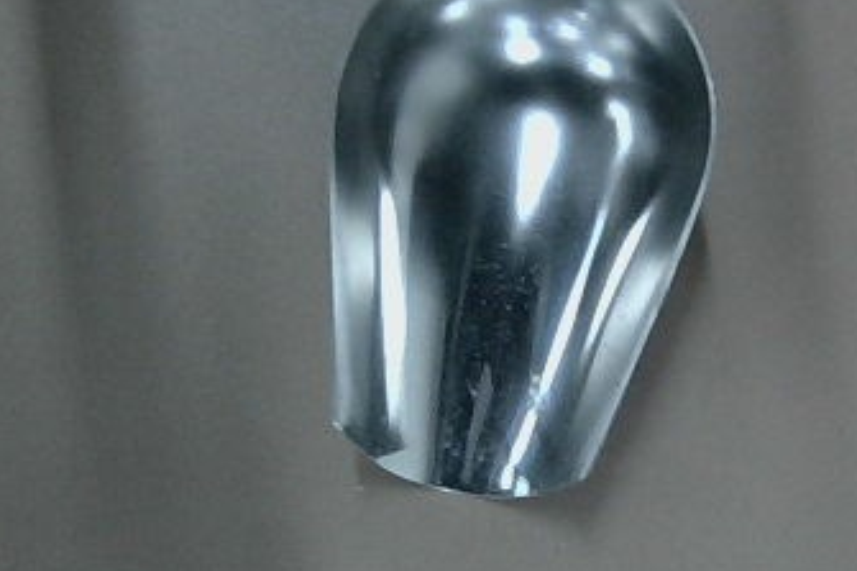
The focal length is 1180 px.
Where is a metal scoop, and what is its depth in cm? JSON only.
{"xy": [523, 136], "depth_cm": 30.4}
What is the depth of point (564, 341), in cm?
31.3
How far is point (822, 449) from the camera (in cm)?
34.1
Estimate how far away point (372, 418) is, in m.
0.311
